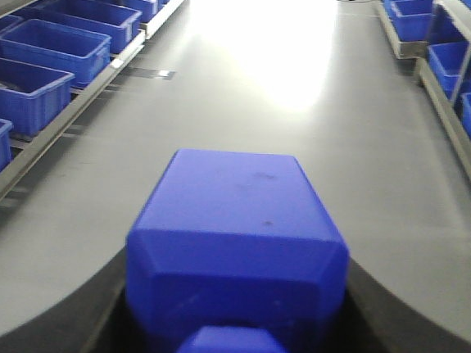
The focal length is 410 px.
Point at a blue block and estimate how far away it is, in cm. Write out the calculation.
Pixel: (235, 243)
Opposite edges: (127, 253), (348, 257)
Span in pixels = √((348 − 127)² + (257 − 253)²) = 221 px
True span ≈ 4.6 cm
Distance from the camera = focal length × true span / span in pixels = 410 × 4.6 / 221 = 8.5 cm
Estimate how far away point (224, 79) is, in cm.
259.2
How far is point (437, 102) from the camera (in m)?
2.08
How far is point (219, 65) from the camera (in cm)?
276.9
